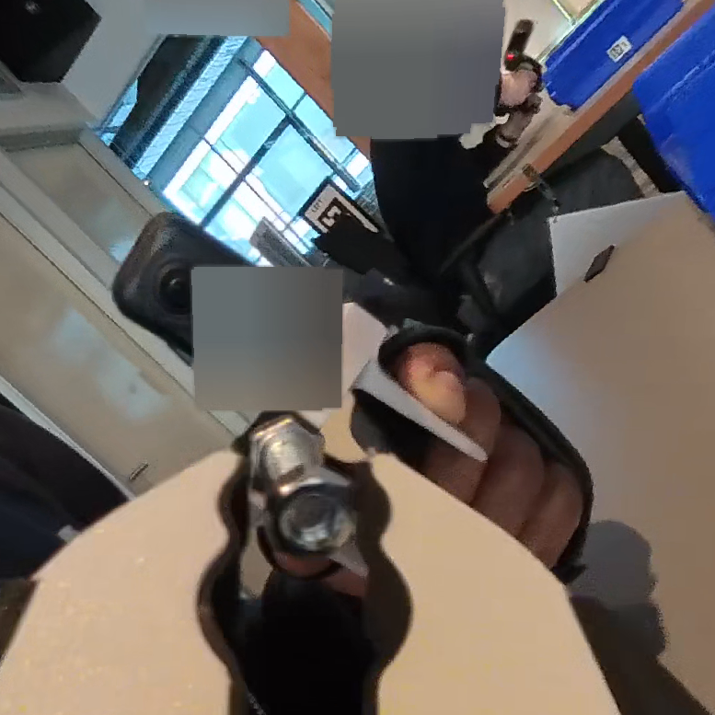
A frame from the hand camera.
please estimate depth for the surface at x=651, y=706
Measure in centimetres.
It's roughly 7.7 cm from the lens.
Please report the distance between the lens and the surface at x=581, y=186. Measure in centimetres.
Looks like 194.2 cm.
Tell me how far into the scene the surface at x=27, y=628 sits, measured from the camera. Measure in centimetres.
About 7.9 cm from the camera.
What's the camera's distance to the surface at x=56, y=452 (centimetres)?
39.9 cm or so.
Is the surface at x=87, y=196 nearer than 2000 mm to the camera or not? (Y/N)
N.
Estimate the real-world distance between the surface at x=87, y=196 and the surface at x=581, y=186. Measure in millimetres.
My estimate is 2845 mm.
